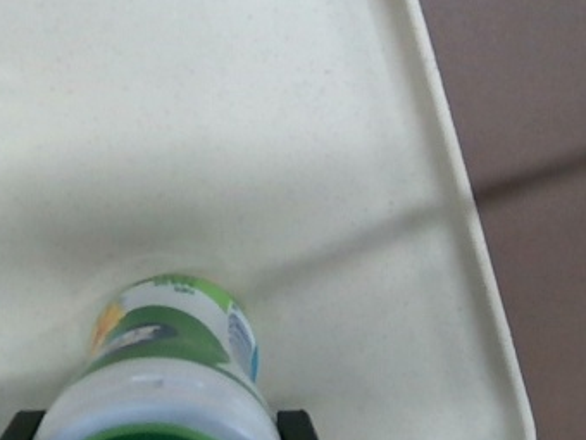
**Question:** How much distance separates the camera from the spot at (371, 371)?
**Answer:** approximately 21.5 centimetres

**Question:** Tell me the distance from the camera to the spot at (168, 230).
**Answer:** approximately 19.7 centimetres

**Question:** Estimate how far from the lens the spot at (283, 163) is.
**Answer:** approximately 19.7 centimetres

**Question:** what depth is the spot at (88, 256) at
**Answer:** approximately 19.5 centimetres

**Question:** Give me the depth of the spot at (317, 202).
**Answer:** approximately 20.1 centimetres

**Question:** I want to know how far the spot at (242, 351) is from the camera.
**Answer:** approximately 18.5 centimetres

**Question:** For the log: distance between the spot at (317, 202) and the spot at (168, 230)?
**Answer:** approximately 4.6 centimetres

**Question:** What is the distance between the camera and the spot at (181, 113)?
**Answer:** approximately 18.9 centimetres

